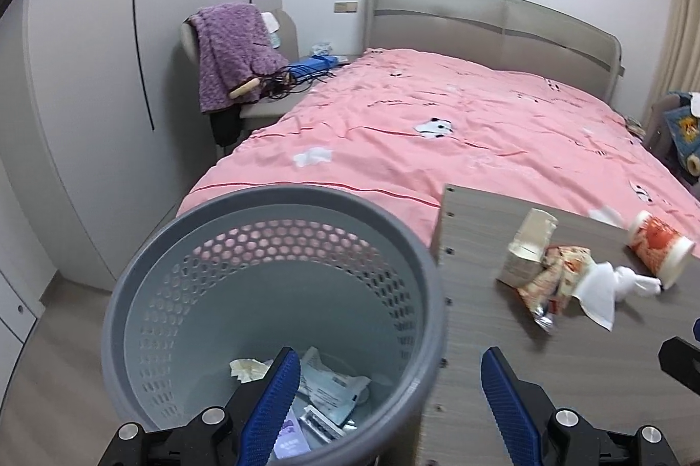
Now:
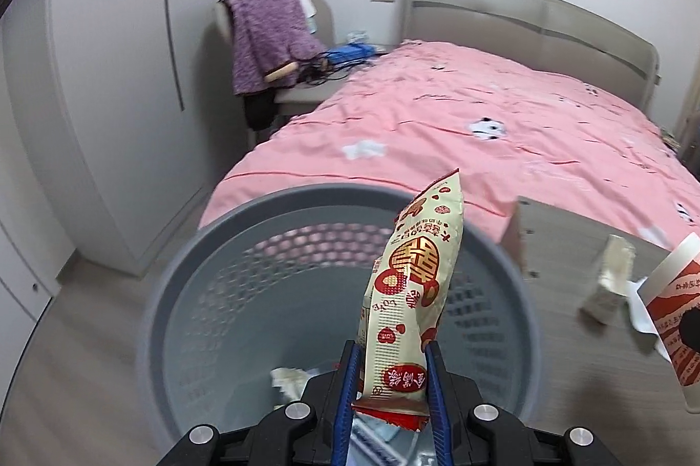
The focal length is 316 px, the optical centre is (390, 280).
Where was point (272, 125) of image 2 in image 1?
[237, 140]
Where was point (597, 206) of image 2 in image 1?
[543, 192]
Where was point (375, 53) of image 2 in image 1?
[337, 64]
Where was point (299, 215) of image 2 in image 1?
[240, 215]
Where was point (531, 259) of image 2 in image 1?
[448, 238]
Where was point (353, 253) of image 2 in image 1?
[291, 247]
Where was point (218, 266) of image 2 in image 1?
[172, 263]
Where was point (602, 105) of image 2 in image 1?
[564, 99]
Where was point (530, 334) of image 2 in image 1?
[429, 299]
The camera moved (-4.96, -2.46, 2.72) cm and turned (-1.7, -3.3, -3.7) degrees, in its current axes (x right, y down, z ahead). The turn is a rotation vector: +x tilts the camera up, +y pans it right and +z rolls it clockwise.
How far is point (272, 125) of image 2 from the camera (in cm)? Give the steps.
In image 1: (237, 140)
Lens distortion: too large to triangulate
Estimated depth ~ 109.8 cm
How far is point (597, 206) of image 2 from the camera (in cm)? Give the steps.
In image 1: (543, 192)
Lens distortion: too large to triangulate
Estimated depth ~ 46.9 cm
